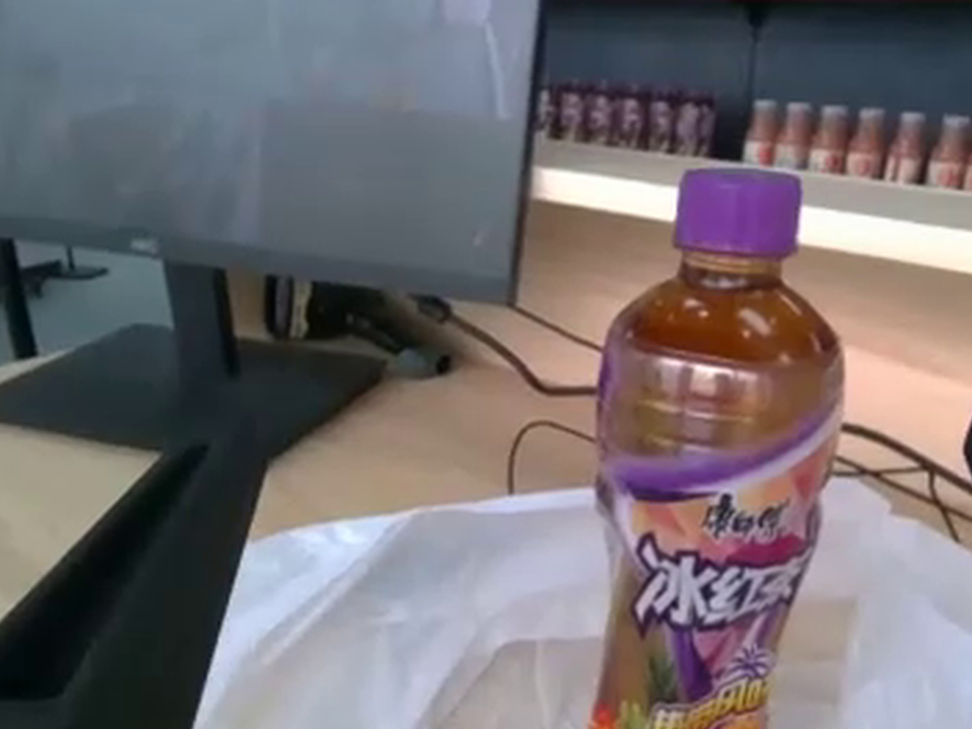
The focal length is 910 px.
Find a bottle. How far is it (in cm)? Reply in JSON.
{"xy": [722, 352], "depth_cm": 21.2}
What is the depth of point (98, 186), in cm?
57.3
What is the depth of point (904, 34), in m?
1.823
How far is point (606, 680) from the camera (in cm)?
27.4
